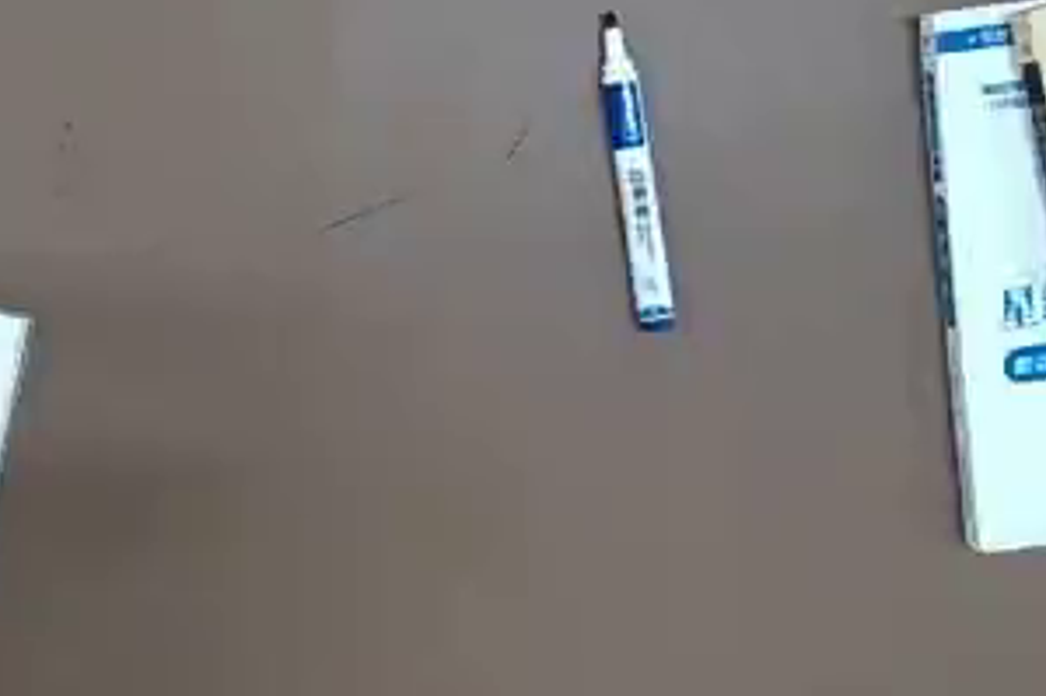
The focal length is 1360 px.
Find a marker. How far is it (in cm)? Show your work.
Position in the image: (617, 78)
Opposite edges: (610, 12), (657, 330)
Apparent size = √((657 − 610)² + (330 − 12)²) = 321 px
Physical size ≈ 13.8 cm
Depth = focal length × physical size ÷ apparent size = 1360 × 13.8 ÷ 321 = 58.5 cm
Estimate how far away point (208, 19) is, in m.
0.579
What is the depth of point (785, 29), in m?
0.585
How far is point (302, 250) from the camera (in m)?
0.589
